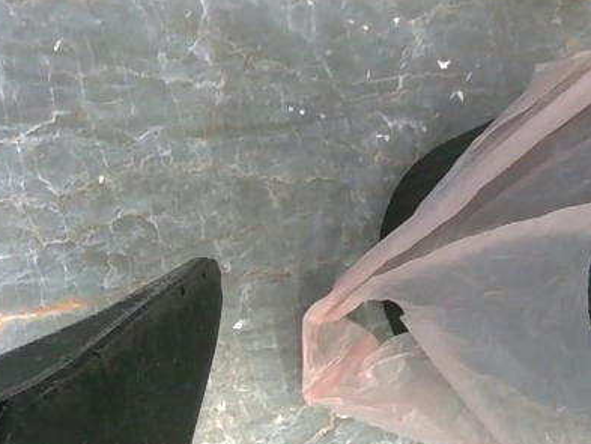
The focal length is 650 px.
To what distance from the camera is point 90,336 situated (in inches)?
4.11

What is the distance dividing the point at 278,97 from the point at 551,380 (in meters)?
0.235

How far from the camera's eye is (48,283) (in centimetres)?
34.4

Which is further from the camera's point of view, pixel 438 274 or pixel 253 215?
pixel 253 215

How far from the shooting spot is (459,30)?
1.493ft

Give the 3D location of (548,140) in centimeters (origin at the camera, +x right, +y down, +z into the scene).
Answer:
(9.5, -3.0, 23.2)

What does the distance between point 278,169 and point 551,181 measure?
0.195 m

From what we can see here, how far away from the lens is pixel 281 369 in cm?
38.4

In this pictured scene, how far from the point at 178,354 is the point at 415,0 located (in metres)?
0.379

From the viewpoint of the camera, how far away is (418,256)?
0.296 meters

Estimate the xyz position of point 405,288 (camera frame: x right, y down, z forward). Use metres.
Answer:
(0.050, 0.030, 0.292)

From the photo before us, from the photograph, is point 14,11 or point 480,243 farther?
point 14,11

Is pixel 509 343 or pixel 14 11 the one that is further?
pixel 14 11

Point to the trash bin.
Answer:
[432, 167]

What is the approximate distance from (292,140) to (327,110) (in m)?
0.032

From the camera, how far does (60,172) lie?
350 millimetres

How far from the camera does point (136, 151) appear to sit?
0.364m

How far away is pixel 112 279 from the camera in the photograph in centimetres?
35.5
